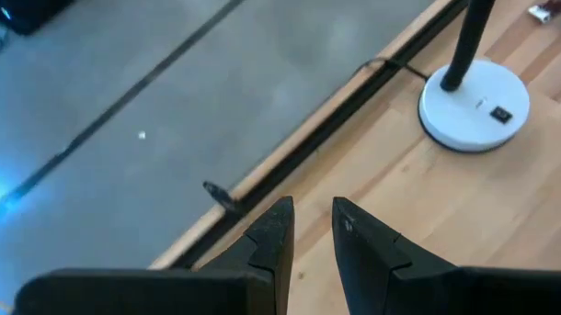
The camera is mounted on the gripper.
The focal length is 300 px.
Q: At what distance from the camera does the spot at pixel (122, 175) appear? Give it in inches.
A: About 62.7 inches from the camera.
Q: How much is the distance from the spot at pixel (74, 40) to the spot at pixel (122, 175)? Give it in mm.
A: Just about 1191 millimeters.
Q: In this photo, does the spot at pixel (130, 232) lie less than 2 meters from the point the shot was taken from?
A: Yes.
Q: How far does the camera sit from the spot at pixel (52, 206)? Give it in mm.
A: Roughly 1641 millimeters from the viewpoint.
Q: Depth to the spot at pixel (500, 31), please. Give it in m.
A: The depth is 0.427 meters.
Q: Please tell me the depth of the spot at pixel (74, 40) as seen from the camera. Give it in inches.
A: 82.2 inches.
